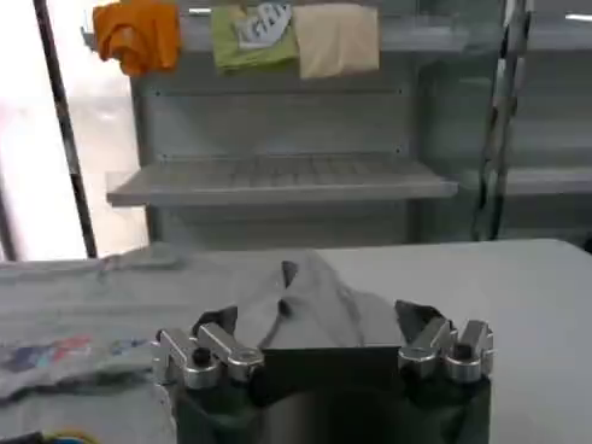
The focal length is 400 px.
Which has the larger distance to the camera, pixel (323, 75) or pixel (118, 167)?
Pixel (118, 167).

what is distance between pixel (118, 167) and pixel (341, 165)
0.91 m.

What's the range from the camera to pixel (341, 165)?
1.24 m.

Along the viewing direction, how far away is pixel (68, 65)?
1.47 m.

